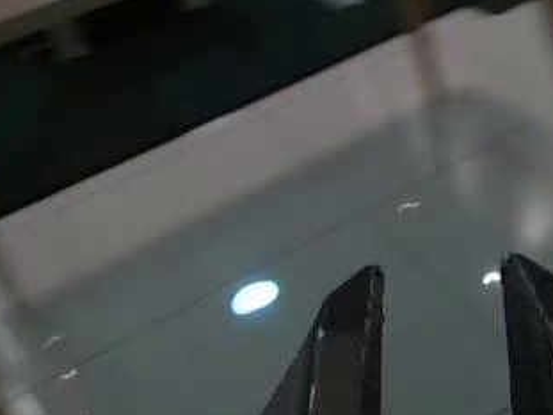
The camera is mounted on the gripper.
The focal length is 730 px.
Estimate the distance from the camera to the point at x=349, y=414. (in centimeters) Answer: 8.0 centimetres
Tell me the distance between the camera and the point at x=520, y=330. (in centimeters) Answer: 8.8 centimetres
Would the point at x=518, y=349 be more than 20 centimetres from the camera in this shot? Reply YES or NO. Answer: NO
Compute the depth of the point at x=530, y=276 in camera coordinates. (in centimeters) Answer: 9.6 centimetres
